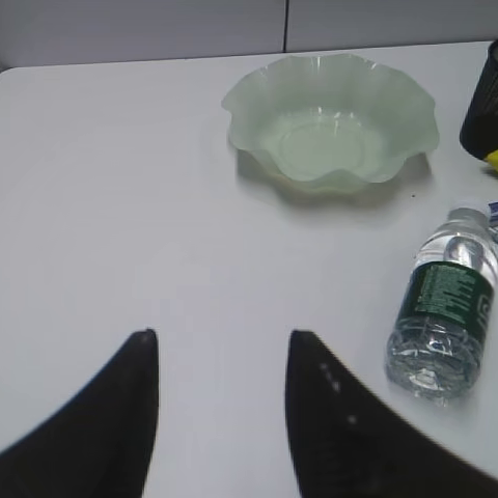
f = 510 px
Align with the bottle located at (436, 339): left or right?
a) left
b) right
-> b
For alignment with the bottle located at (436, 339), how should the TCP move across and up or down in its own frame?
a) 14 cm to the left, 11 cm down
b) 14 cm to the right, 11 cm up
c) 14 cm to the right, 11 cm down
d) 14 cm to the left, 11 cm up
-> c
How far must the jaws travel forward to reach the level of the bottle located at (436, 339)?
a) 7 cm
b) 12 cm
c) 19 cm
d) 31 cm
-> c
